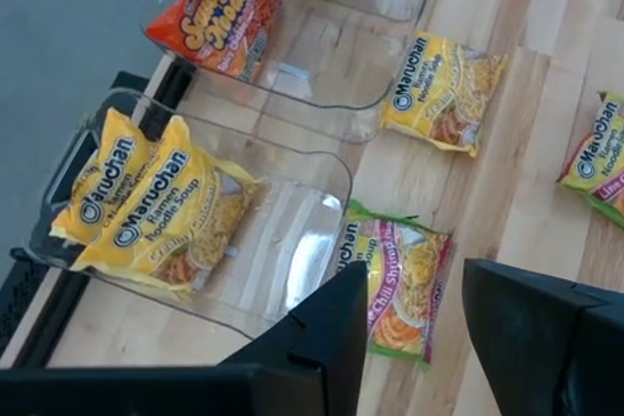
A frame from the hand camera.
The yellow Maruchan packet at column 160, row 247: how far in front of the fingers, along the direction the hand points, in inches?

10.1 inches

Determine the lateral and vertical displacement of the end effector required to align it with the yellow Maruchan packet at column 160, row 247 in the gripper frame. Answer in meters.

0.206 meters left, 0.113 meters down

